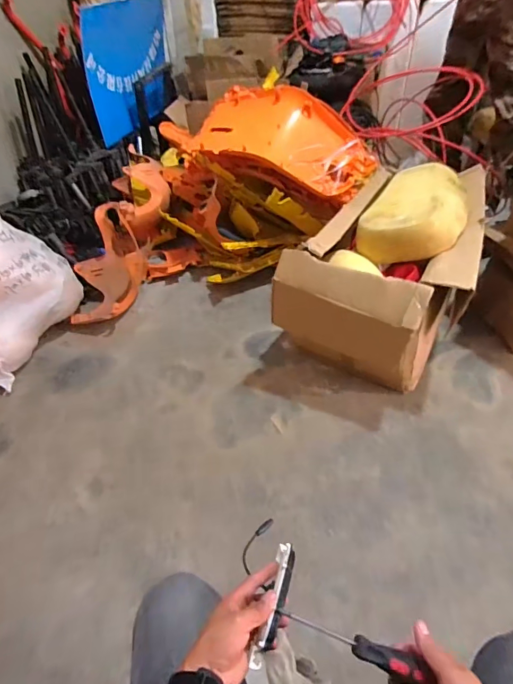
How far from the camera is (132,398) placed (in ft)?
4.288

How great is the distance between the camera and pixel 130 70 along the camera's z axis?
182.6 cm

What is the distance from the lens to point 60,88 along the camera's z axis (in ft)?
5.508

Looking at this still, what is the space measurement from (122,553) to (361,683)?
587 millimetres

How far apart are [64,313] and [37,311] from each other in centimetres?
10.4

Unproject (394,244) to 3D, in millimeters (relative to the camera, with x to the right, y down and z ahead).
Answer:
(354, -251, 1058)

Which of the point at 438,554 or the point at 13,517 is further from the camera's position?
the point at 13,517

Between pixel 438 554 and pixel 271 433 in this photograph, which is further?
pixel 271 433

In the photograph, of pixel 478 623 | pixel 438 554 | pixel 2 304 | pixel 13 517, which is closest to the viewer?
pixel 478 623

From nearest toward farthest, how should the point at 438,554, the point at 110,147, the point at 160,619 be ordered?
the point at 160,619 < the point at 438,554 < the point at 110,147

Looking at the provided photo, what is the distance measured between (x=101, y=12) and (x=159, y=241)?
86.3 cm

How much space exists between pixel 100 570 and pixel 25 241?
979 millimetres

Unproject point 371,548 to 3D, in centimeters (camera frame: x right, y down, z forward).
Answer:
(27.0, 48.8, 97.3)

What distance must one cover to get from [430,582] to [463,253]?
30.71 inches

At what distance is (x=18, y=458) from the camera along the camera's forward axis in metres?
1.178

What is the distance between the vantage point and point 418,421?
118.1cm

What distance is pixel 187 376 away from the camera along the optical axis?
4.453 ft

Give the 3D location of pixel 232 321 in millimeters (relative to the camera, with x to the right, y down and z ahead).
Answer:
(-90, -76, 1517)

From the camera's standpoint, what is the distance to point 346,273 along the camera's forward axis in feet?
3.380

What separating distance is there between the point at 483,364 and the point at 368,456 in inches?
21.59

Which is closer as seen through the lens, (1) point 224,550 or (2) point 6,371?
(1) point 224,550

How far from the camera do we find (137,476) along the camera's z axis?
1.113m

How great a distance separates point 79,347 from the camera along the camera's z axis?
148.2cm
